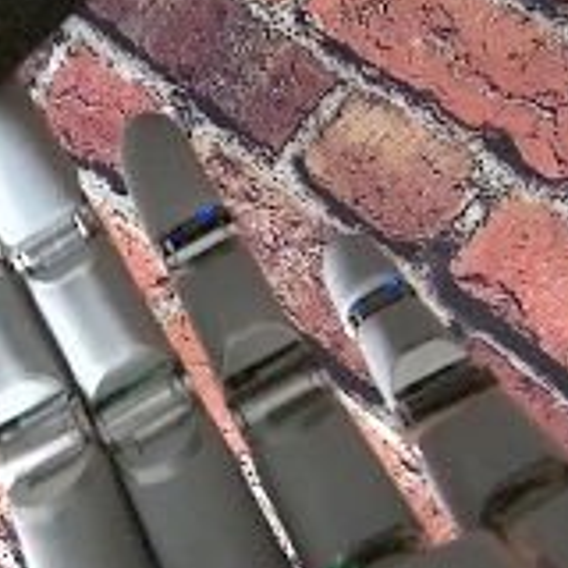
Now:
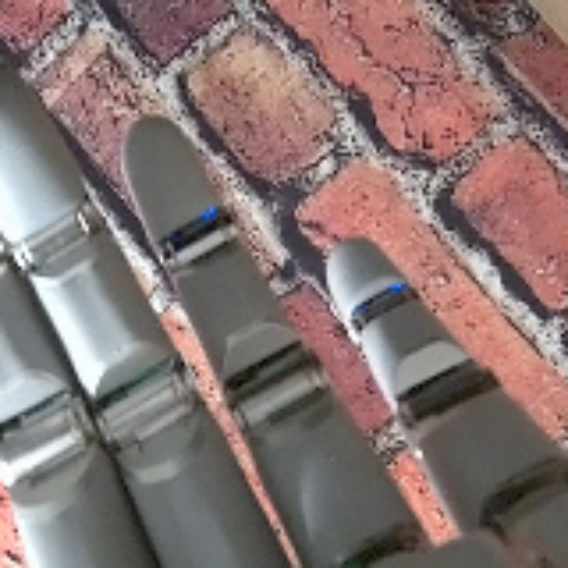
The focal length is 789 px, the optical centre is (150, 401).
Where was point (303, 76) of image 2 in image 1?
[429, 127]
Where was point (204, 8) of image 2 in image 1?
[308, 86]
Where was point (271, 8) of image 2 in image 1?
[379, 69]
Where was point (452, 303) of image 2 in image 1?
out of view
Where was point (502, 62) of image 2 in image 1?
out of view
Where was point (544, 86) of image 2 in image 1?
out of view
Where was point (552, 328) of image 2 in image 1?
out of view
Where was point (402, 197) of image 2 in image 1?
out of view
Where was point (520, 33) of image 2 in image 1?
out of view
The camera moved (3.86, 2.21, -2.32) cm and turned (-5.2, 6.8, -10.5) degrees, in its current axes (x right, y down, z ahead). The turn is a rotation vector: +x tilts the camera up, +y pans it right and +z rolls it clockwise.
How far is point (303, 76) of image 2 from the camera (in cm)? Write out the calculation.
Same point in image 1: (429, 127)
Lens distortion: small, but non-square pixels can throw off triangulation
Depth by eye ≈ 45.6 cm
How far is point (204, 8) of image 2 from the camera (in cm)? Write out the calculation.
Same point in image 1: (308, 86)
Lens distortion: small, but non-square pixels can throw off triangulation
Depth by eye ≈ 46.7 cm
